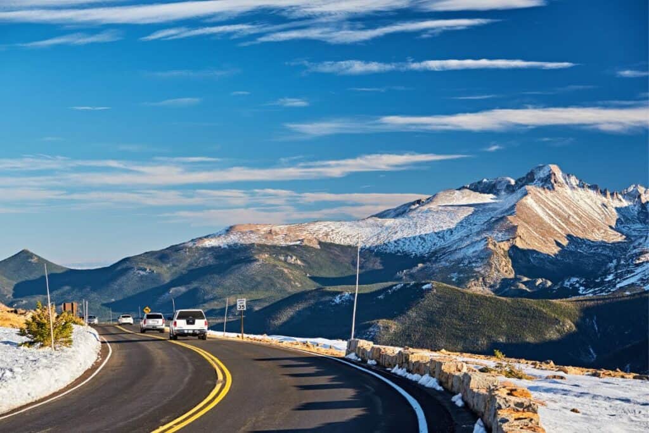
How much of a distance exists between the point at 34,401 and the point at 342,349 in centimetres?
3048

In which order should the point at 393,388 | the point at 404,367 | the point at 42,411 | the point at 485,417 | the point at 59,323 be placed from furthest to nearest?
the point at 59,323, the point at 404,367, the point at 393,388, the point at 42,411, the point at 485,417

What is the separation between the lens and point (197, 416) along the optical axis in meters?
17.1

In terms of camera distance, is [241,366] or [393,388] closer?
[393,388]

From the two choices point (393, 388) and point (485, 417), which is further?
point (393, 388)

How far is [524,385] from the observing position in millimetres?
22047

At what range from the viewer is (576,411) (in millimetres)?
16844

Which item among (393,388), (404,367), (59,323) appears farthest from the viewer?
(59,323)

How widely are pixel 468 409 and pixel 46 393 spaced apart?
1147cm

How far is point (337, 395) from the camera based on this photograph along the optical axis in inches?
805

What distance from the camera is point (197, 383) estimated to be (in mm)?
23531

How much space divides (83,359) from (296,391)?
12.6 meters

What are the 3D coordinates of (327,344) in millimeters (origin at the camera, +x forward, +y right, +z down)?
(55281, 242, 8882)

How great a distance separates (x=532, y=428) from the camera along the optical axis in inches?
487

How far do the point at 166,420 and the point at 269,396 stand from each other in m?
4.25

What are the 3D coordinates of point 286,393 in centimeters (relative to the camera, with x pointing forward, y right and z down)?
(2114, -100, 469)

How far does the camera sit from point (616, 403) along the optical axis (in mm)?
19078

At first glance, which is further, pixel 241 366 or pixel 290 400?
pixel 241 366

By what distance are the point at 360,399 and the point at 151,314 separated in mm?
51154

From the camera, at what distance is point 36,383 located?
72.7 ft

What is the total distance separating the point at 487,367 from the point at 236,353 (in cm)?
1402

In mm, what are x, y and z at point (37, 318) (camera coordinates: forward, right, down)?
(36125, -13002, 4626)

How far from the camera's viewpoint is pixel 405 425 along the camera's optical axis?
1584 cm
